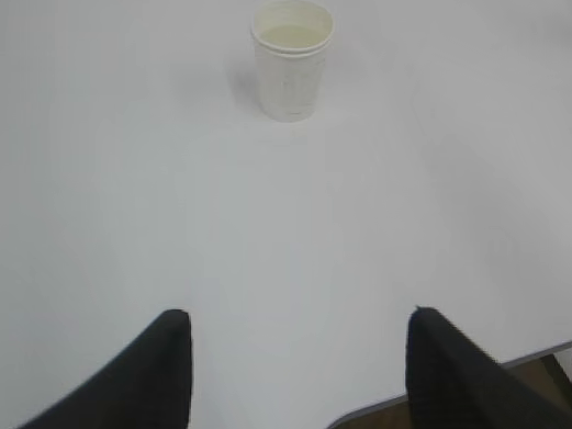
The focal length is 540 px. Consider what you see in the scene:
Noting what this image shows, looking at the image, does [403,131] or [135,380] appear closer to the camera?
[135,380]

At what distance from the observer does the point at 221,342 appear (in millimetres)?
365

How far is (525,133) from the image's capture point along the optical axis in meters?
0.494

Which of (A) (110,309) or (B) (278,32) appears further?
(B) (278,32)

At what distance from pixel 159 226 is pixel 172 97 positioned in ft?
0.502

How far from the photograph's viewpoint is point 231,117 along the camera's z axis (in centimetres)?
50.0

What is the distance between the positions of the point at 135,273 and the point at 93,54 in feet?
0.885

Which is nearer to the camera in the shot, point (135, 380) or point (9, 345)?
point (135, 380)

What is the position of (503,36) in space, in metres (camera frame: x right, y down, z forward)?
(0.234, -0.192, 0.583)

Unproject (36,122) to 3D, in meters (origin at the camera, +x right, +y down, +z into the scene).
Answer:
(-0.223, -0.083, 0.488)

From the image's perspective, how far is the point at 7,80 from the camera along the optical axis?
0.520 m

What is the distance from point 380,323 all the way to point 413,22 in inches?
14.52

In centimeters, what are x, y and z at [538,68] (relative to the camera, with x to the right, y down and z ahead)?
(25.7, -14.9, 55.1)

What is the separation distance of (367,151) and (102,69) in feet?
0.899

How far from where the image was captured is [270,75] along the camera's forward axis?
458 mm

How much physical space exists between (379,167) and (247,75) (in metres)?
0.171

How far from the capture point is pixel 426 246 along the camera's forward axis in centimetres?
41.7

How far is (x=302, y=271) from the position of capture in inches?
15.77

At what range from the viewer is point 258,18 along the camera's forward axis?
18.16 inches

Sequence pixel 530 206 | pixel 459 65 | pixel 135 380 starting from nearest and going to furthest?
1. pixel 135 380
2. pixel 530 206
3. pixel 459 65

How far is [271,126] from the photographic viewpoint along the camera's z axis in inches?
19.50

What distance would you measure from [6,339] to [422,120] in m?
0.383

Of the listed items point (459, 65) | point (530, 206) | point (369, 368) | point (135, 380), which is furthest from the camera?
point (459, 65)
